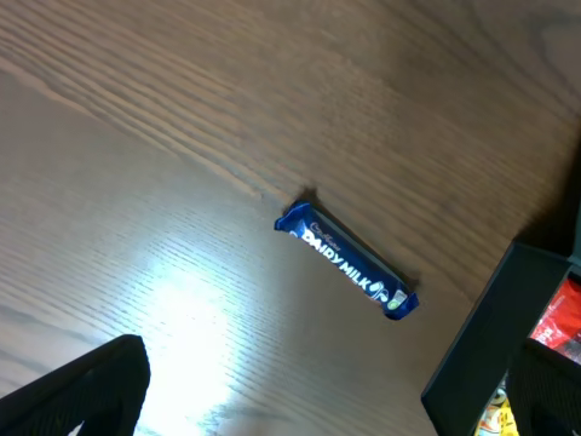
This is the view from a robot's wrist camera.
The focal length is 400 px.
The range from the camera to the dark blue snack packet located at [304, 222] is 33.2 centimetres.
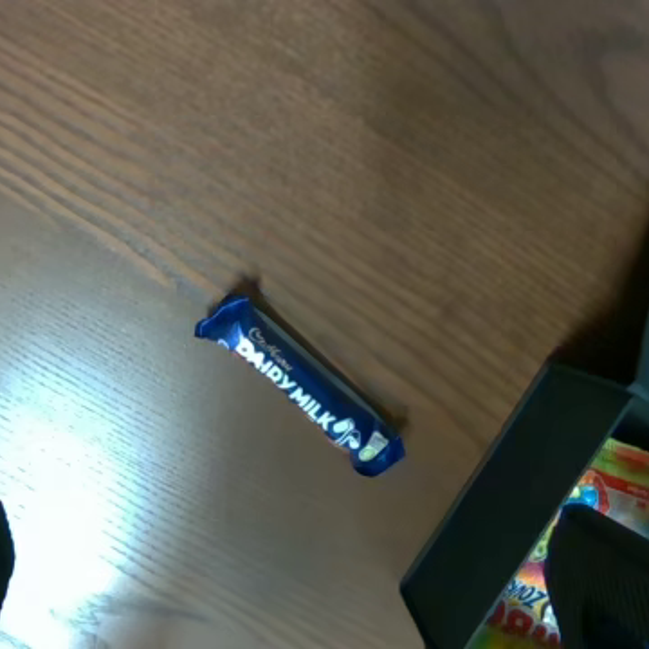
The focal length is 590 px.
The range from the camera to the blue packet located at [240, 327] is 33.3 centimetres.
